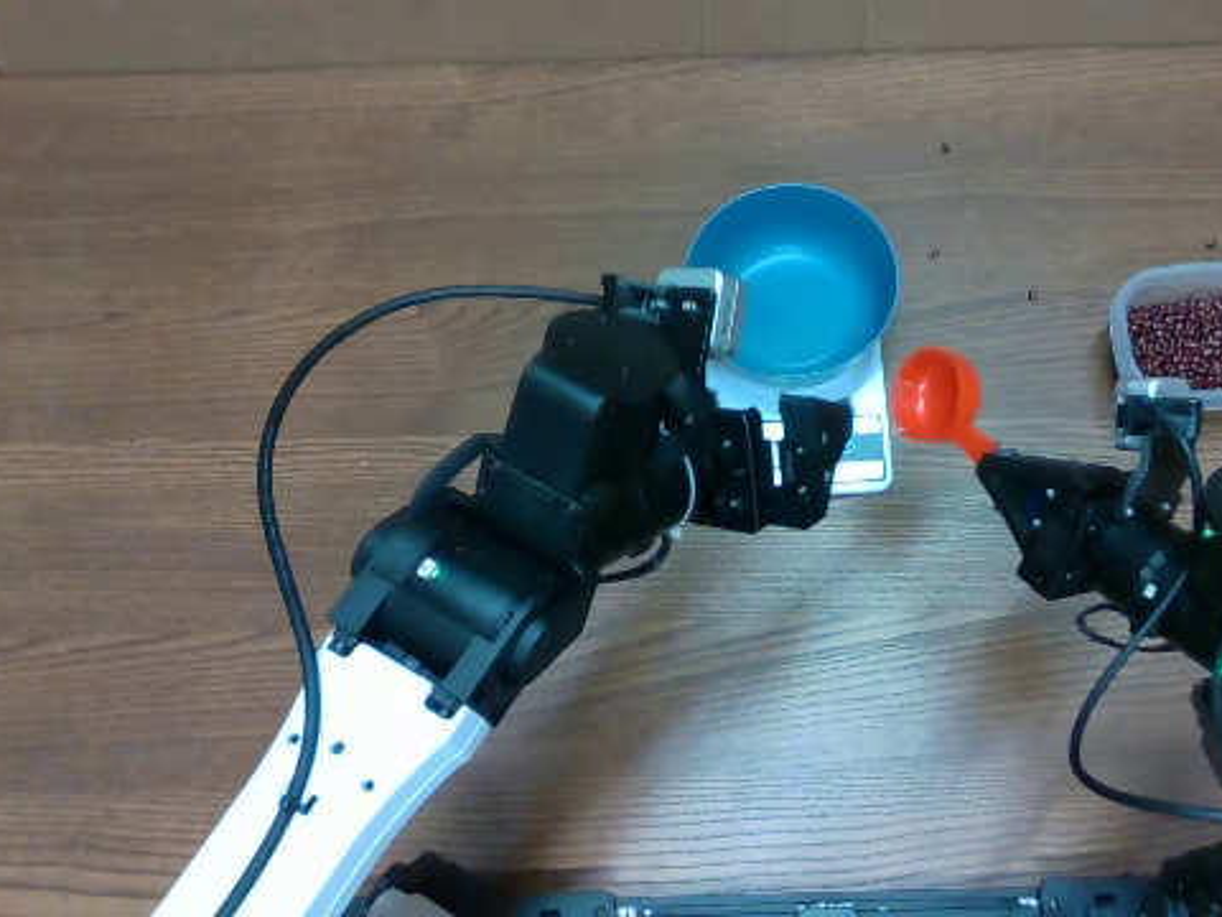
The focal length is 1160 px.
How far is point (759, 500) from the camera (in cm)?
57.5
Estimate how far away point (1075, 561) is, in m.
0.655
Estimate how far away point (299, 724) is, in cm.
42.8
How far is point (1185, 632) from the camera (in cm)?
61.8
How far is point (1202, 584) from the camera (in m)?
0.587
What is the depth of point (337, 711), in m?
0.429
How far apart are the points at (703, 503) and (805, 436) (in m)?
0.061
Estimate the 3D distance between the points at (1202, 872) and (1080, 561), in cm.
21.0
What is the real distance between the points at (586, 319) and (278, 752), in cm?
20.5
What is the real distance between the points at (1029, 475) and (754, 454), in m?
0.218
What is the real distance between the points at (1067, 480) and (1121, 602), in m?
0.075
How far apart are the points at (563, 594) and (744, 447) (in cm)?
13.5
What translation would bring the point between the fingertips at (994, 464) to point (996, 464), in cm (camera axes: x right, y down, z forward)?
0.0, 0.0, -0.8
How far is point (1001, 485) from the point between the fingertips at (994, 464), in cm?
1.8
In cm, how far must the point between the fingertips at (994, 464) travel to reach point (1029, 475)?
3.8
